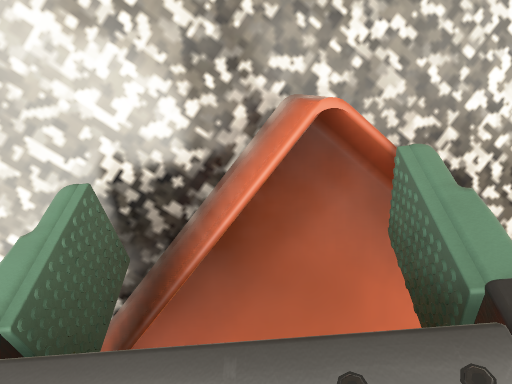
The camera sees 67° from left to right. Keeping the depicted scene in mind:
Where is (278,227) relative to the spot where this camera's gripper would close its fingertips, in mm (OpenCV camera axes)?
(13, 9, 34)

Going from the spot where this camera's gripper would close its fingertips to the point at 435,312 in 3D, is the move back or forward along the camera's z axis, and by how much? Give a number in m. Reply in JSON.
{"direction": "back", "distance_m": 0.035}

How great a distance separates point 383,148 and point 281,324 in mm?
99

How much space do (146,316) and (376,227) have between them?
104 millimetres

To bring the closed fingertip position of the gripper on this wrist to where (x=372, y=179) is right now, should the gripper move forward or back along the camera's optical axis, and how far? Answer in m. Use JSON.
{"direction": "forward", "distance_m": 0.035}

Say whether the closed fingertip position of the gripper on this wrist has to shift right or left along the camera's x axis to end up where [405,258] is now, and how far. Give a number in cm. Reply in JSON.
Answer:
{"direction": "right", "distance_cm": 4.8}

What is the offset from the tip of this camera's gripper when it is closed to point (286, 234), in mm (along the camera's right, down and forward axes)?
(16, 12, 36)

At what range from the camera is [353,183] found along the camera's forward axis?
166 millimetres

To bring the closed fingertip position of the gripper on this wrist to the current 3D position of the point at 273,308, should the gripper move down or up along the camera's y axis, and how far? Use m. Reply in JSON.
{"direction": "down", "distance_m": 0.047}

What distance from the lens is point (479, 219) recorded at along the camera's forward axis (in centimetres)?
8.7

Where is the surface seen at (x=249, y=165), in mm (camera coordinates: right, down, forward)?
(-2, -9, 131)

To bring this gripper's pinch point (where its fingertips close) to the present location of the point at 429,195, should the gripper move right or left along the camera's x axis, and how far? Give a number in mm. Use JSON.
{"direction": "right", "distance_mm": 46}

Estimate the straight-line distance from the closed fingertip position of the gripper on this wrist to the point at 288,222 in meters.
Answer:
0.04

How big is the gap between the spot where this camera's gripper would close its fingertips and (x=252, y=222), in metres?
0.03

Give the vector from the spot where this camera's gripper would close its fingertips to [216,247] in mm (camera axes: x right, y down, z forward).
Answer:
(-14, 17, 32)

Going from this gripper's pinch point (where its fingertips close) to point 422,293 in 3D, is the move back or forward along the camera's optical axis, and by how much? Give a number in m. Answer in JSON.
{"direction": "back", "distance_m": 0.026}

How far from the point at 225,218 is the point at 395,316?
116 mm

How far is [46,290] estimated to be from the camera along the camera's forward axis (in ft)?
0.32

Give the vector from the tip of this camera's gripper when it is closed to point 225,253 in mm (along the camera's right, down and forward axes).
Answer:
(-10, 20, 34)

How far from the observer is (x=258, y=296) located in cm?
17.3
